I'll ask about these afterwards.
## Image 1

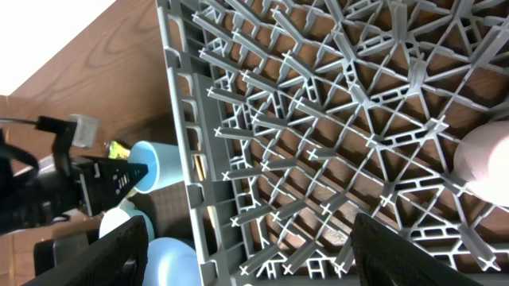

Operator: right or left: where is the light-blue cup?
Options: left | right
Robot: left
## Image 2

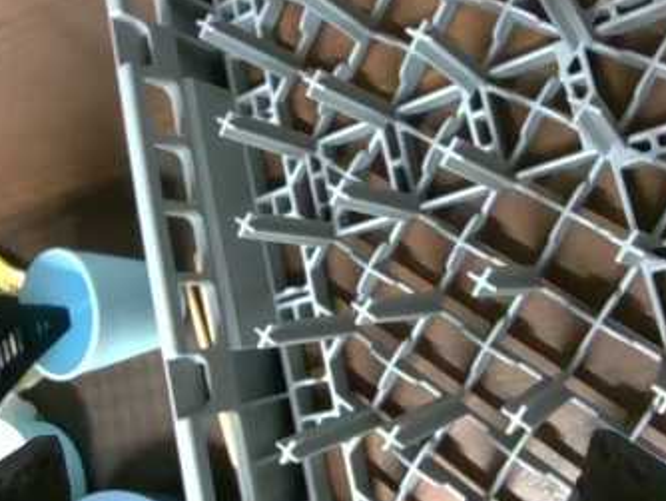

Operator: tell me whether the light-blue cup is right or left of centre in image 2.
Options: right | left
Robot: left
